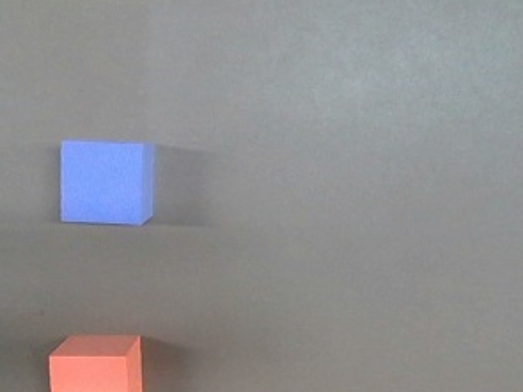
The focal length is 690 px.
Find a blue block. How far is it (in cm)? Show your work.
Position in the image: (105, 176)
Edges: (106, 222), (108, 142)
Size in pixels = √((108 - 106)² + (222 - 142)²) = 80 px
Actual size ≈ 5.9 cm
Distance = focal length × actual size / size in pixels = 690 × 5.9 / 80 = 50.9 cm
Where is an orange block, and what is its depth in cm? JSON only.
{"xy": [94, 369], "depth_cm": 54.0}
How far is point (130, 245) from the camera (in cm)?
57.5
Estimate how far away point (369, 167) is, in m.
0.56
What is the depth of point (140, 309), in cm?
58.8
